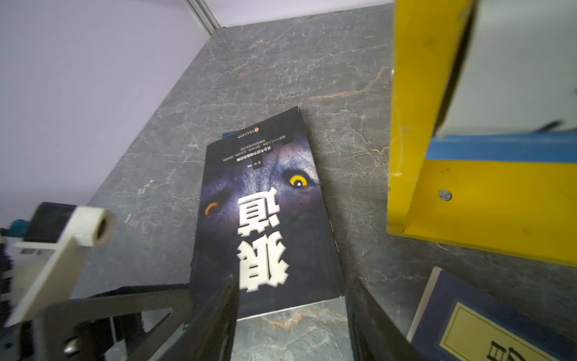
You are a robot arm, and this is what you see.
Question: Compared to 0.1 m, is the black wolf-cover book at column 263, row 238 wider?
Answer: Yes

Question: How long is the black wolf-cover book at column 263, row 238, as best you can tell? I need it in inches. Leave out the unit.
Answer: 8.4

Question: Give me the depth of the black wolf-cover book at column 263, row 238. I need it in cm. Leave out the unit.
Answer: 20.8

